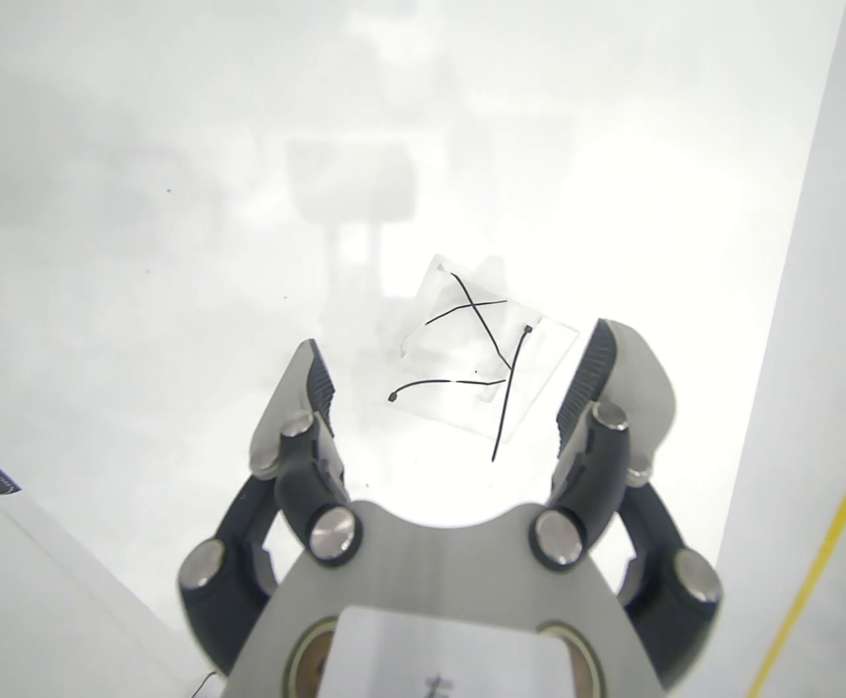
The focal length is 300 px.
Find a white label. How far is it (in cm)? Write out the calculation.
Pixel: (383, 655)
Endpoints: (330, 652), (568, 652)
Size in the image = 568 − 330 = 238 px
Actual size ≈ 3.4 cm
Depth = focal length × actual size / size in the image = 300 × 3.4 / 238 = 4.3 cm
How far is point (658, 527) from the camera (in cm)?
7.1
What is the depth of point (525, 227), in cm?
19.6
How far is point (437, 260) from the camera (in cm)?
19.5
